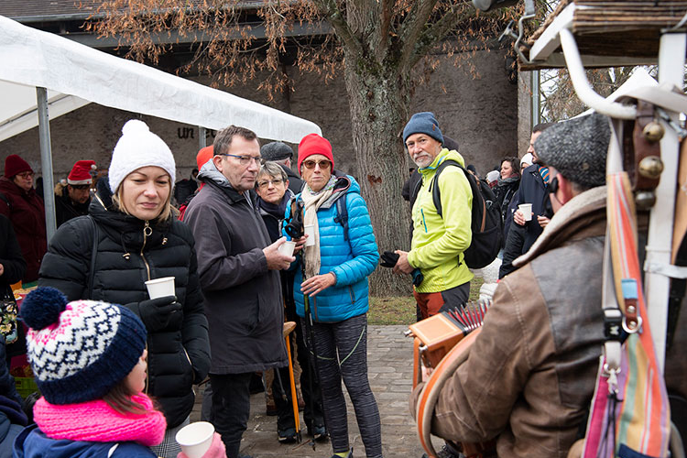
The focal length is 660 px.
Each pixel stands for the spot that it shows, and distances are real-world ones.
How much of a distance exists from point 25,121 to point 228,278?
20.2 ft

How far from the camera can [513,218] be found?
17.6ft

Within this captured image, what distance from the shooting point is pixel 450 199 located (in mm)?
3836

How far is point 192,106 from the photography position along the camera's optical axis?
6.60 metres

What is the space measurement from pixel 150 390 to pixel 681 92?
2.12 m

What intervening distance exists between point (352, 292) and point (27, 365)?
2.41 m

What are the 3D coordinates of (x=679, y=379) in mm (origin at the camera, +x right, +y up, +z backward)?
(777, -349, -1527)

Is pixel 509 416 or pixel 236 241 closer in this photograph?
pixel 509 416

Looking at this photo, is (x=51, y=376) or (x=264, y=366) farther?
(x=264, y=366)

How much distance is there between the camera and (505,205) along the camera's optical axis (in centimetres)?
709

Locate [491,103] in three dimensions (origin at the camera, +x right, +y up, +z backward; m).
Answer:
(3.85, 3.28, -17.23)

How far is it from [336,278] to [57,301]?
228 centimetres

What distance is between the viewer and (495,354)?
1.61 m

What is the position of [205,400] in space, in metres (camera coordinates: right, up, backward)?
(-0.76, -0.95, -3.62)

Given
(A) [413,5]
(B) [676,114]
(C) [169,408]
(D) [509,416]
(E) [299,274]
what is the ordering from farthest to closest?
(A) [413,5]
(E) [299,274]
(C) [169,408]
(D) [509,416]
(B) [676,114]

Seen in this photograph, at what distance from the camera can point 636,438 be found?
142cm

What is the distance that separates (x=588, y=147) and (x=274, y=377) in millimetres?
3783

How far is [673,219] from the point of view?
1.41 meters

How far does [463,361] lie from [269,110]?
27.4ft

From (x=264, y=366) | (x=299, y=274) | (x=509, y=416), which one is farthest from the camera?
(x=299, y=274)

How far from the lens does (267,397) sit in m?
5.42

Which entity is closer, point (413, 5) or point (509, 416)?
point (509, 416)

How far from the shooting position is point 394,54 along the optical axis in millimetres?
9955
